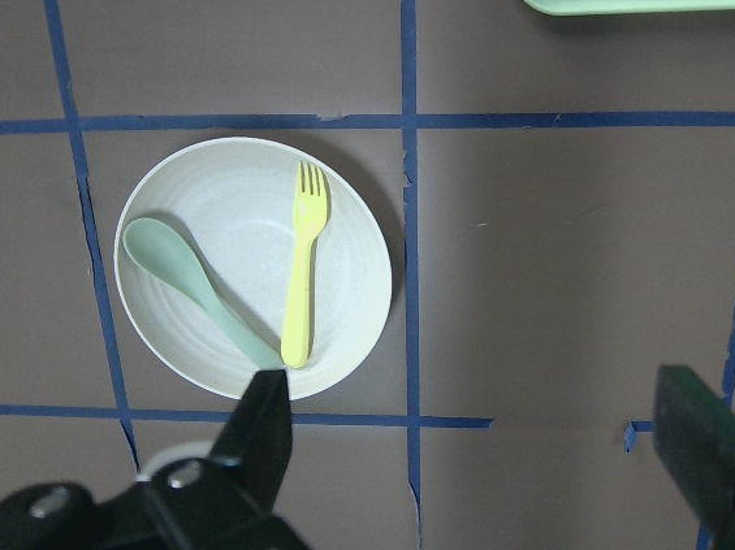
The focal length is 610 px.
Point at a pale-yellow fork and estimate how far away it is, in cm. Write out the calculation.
Location: (302, 267)
Endpoints: (298, 369), (315, 166)
Size in pixels = √((315 − 298)² + (369 − 166)²) = 204 px
True size ≈ 15.3 cm
Depth = focal length × true size / size in pixels = 610 × 15.3 / 204 = 45.8 cm
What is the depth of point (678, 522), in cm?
49.3
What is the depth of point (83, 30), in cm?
40.6
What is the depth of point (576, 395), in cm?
46.5
